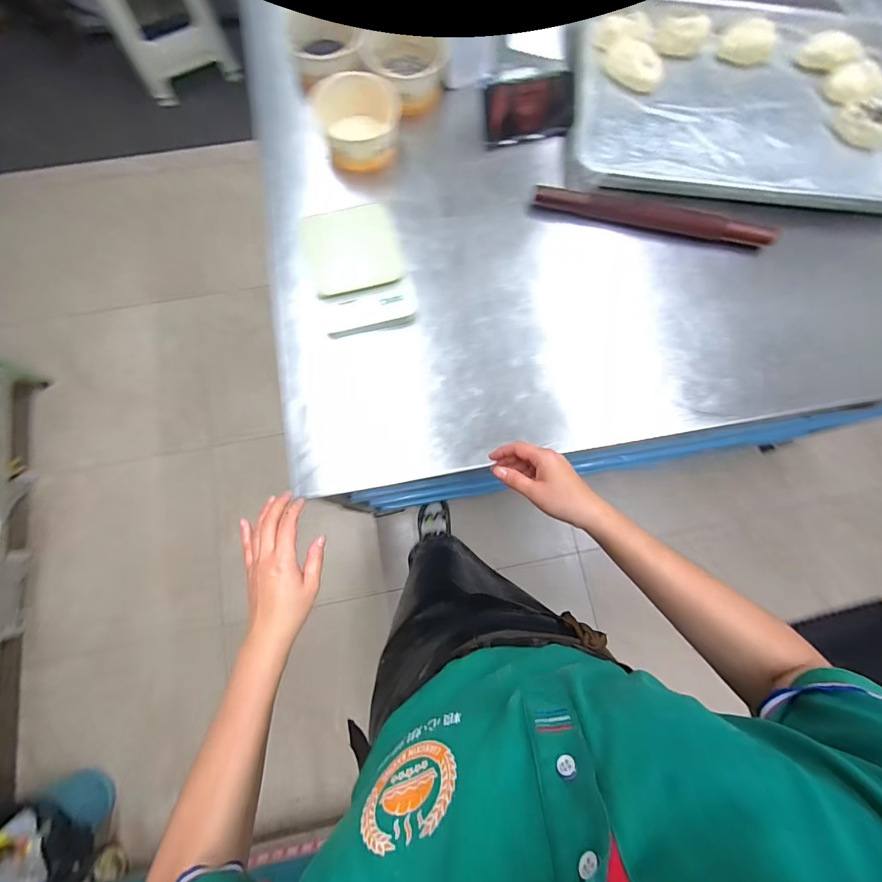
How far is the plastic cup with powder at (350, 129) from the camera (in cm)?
65.5
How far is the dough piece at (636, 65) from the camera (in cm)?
73.7
